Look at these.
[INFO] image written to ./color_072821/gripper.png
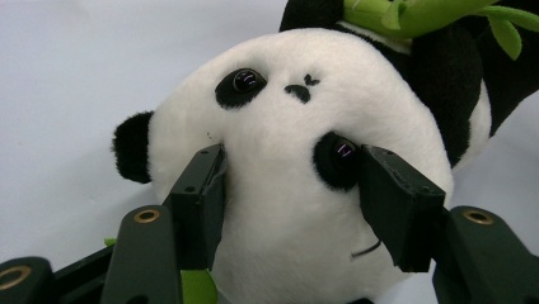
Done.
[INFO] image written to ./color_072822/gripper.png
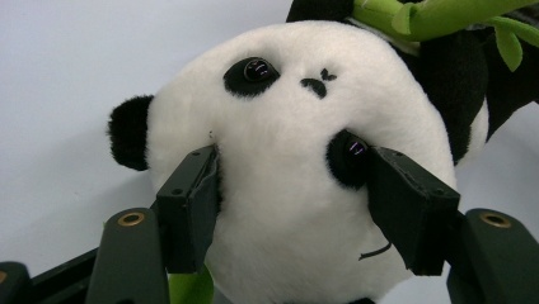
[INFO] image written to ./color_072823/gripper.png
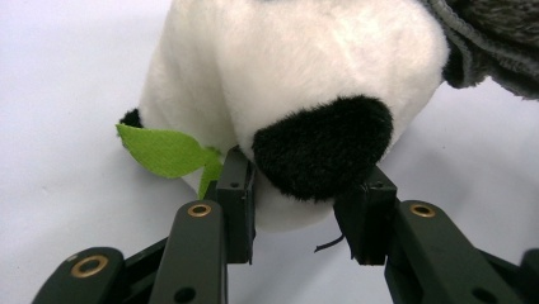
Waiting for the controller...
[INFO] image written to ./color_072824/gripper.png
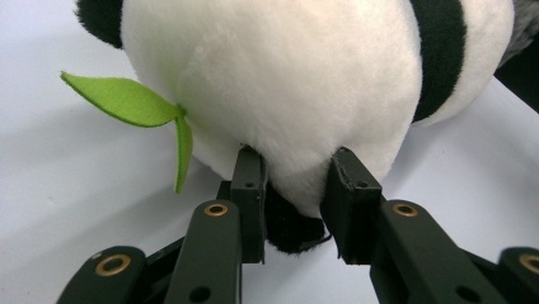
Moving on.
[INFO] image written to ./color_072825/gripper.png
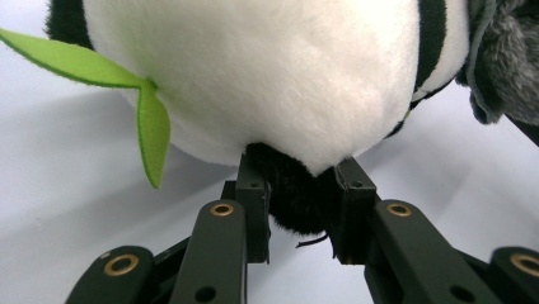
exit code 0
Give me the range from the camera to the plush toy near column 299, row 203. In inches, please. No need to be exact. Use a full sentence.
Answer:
The photo places the plush toy near column 299, row 203 at a depth of 3 inches.
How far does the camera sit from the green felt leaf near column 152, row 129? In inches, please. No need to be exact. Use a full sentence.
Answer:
The green felt leaf near column 152, row 129 has a depth from the camera of 3 inches.
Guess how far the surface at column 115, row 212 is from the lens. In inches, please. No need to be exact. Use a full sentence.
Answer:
Seen from the camera, the surface at column 115, row 212 lies at a depth of 5 inches.
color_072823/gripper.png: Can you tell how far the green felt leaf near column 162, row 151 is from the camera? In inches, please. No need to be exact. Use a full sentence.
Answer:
The green felt leaf near column 162, row 151 lies at roughly 4 inches from the camera.
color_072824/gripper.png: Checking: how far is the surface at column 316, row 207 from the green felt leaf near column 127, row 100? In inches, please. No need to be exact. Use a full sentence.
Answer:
The distance from the surface at column 316, row 207 to the green felt leaf near column 127, row 100 is 3 inches.
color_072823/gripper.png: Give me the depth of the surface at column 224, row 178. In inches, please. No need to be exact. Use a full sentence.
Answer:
The camera is separated from the surface at column 224, row 178 by 3 inches.
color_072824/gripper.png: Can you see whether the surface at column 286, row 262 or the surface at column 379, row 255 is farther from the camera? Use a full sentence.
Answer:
Comparing how far the surface at column 286, row 262 and the surface at column 379, row 255 are from the camera, the farther is the surface at column 286, row 262.
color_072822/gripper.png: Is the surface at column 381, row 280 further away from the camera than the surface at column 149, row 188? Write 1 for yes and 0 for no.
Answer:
0
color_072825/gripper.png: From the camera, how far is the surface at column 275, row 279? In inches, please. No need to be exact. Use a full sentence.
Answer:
The surface at column 275, row 279 lies at roughly 6 inches from the camera.
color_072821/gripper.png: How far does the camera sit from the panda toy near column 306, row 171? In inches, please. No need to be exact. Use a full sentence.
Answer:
The depth of the panda toy near column 306, row 171 is 4 inches.
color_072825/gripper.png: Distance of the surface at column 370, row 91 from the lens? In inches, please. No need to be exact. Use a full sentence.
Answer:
Along the camera's viewing axis, the surface at column 370, row 91 is 4 inches out.
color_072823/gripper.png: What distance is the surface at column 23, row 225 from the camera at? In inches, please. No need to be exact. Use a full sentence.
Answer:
The distance between the lens and the surface at column 23, row 225 is 5 inches.
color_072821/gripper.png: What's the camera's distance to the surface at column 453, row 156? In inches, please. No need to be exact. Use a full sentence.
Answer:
The distance between the lens and the surface at column 453, row 156 is 6 inches.
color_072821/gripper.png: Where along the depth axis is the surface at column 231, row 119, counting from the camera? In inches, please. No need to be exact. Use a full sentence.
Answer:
The camera is separated from the surface at column 231, row 119 by 4 inches.
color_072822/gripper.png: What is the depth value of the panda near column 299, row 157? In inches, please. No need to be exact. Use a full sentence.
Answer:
The panda near column 299, row 157 has a depth from the camera of 4 inches.
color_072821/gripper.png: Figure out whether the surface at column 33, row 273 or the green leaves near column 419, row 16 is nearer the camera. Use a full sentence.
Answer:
Of the green leaves near column 419, row 16 and the surface at column 33, row 273, the lower depth value goes to the surface at column 33, row 273.
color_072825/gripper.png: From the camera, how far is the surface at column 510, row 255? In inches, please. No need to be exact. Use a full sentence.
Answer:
Measured from the camera, the surface at column 510, row 255 is 2 inches away.
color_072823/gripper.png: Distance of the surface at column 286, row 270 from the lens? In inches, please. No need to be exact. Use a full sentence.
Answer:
The estimated depth of the surface at column 286, row 270 from the camera is 6 inches.
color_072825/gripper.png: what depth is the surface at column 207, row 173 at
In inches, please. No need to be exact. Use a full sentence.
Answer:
The depth of the surface at column 207, row 173 is 6 inches.
